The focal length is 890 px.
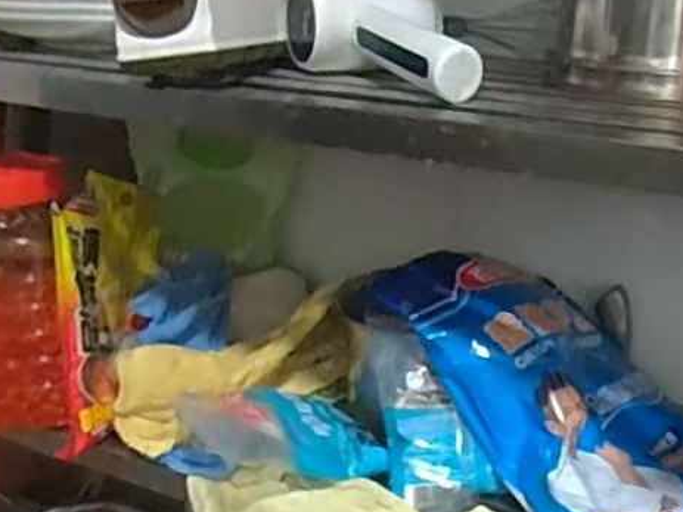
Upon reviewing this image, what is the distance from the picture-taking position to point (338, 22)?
24.59 inches

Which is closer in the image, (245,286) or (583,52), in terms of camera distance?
(583,52)

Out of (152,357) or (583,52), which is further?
(152,357)

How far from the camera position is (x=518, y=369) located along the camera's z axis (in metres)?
0.614

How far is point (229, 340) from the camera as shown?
33.13 inches

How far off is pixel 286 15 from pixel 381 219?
1.161ft

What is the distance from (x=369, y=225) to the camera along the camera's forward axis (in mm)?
991

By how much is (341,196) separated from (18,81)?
34.4 cm

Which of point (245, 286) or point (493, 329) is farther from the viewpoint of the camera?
point (245, 286)

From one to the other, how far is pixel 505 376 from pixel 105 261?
1.243 feet

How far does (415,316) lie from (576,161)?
14.93 inches

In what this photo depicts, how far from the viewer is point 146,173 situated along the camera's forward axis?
3.152 feet

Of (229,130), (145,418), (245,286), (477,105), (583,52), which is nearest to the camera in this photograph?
(477,105)

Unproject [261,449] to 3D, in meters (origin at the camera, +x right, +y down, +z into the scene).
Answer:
(-0.059, 0.144, 0.666)

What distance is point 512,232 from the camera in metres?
0.948

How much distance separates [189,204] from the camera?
0.955m

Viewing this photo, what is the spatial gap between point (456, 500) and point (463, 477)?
1.8 centimetres

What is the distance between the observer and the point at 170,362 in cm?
75.4

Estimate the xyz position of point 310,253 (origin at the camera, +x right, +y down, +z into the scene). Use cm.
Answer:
(-3.1, -0.2, 96.2)

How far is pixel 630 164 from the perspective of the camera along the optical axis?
89.4 centimetres

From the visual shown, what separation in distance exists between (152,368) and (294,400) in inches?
5.09

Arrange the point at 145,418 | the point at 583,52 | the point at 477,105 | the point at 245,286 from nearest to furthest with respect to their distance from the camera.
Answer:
the point at 477,105
the point at 583,52
the point at 145,418
the point at 245,286

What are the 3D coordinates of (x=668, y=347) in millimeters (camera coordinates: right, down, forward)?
(365, 101, 951)
